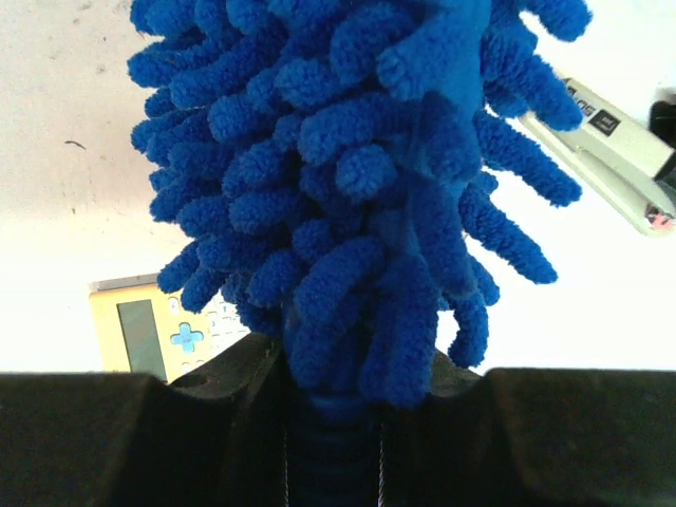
From the lens, the surface at [246, 318] is about 10.5 centimetres away.
The direct distance between the surface at [608, 364] and the surface at [246, 318] works out to 33.8 centimetres.
Seen from the camera, the surface at [319, 145] lies at a depth of 6.9 centimetres.
The estimated depth of the surface at [608, 364] from the camera is 33.1 centimetres.
The distance from the surface at [57, 116] to the surface at [319, 145] is 27.6 centimetres.
Looking through the camera, the surface at [57, 116] is about 26.6 centimetres away.
